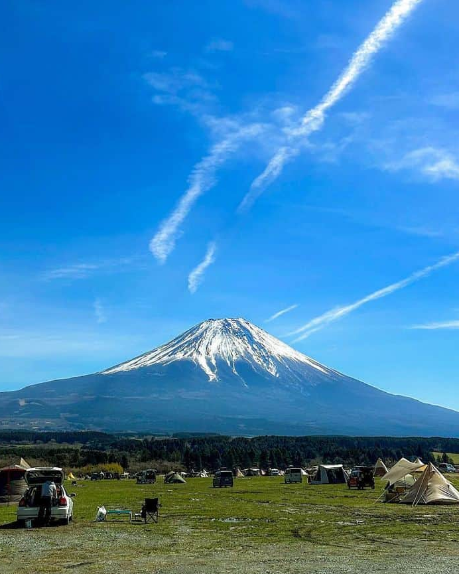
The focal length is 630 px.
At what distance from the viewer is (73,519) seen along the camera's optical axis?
2517cm

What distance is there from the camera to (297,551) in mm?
16210

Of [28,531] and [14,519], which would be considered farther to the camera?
[14,519]

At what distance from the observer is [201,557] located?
15325 millimetres

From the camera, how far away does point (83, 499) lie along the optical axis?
40.9 metres

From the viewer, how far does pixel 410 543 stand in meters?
17.6

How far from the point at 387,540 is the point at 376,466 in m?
62.4

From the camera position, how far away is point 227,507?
31.9 meters

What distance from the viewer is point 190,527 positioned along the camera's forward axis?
22650 millimetres

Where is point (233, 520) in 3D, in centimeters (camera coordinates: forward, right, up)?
(2493, 16, -932)

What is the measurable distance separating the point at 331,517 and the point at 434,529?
5559 mm

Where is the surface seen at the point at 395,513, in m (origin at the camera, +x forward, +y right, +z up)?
(27.35, 7.18, -9.84)

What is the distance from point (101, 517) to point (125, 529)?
3.94m

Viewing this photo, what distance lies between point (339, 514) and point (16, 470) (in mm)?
17865

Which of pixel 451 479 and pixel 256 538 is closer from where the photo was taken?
pixel 256 538

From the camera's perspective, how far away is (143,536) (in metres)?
19.8

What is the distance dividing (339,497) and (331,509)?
10.3 meters

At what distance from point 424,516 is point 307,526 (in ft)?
20.2

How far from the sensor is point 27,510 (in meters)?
22.4

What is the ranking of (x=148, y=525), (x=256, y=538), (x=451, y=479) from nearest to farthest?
(x=256, y=538) < (x=148, y=525) < (x=451, y=479)

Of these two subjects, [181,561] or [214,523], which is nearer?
[181,561]

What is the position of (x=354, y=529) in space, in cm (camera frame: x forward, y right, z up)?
(2152, 426, -830)

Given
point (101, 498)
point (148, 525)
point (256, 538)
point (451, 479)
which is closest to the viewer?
point (256, 538)
